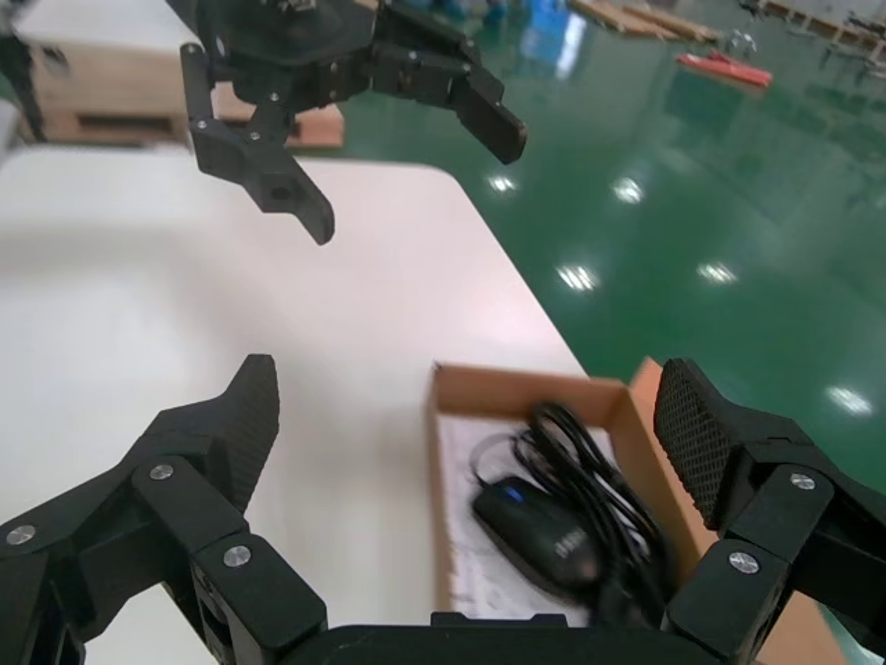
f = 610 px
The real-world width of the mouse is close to 0.056 metres.
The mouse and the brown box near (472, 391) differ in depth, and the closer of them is the mouse.
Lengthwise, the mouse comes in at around 0.101 metres.
